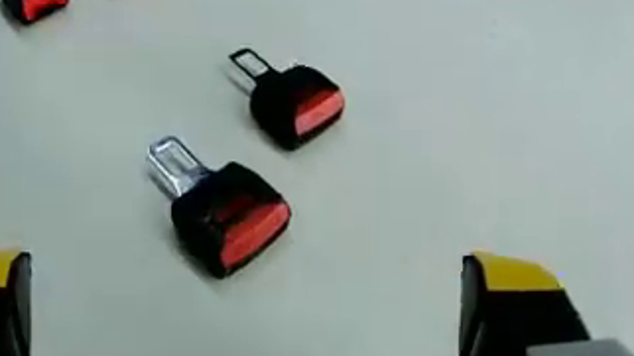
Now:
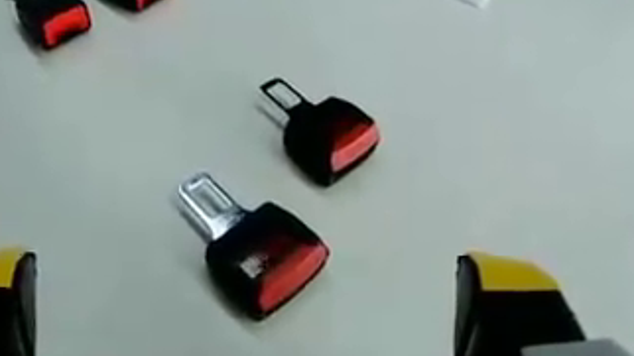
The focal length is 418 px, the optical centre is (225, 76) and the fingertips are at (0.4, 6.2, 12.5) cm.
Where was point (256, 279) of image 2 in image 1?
[219, 236]
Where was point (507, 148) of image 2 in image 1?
[477, 121]
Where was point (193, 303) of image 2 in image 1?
[159, 261]
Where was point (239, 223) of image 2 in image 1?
[203, 181]
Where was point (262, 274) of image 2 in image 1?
[225, 231]
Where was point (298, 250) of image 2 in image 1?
[260, 209]
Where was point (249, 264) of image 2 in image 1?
[211, 221]
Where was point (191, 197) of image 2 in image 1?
[158, 159]
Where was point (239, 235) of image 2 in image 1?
[202, 193]
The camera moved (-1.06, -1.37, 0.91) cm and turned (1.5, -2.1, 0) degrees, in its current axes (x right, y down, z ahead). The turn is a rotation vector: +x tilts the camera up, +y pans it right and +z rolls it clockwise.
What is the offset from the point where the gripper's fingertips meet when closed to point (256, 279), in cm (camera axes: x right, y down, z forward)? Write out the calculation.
Match in image 1: (219, 236)
Lens distortion: too large to triangulate
Estimated depth ≈ 17.4 cm
Right of the camera ≈ 1.4 cm
Down from the camera ≈ 9.3 cm
From the fingertips = (right, down, depth) - fingertips = (1.4, 9.3, 17.4) - (0.4, 6.2, 12.5) = (1.0, 3.1, 4.9) cm
Between the fingers? no
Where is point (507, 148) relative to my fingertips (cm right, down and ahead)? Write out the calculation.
Match in image 1: (477, 121)
Lens distortion: too large to triangulate
Estimated depth ≈ 26.7 cm
Right of the camera ≈ 21.8 cm
Down from the camera ≈ 5.6 cm
From the fingertips = (right, down, depth) - fingertips = (21.8, 5.6, 26.7) - (0.4, 6.2, 12.5) = (21.4, -0.6, 14.2) cm
Between the fingers? no
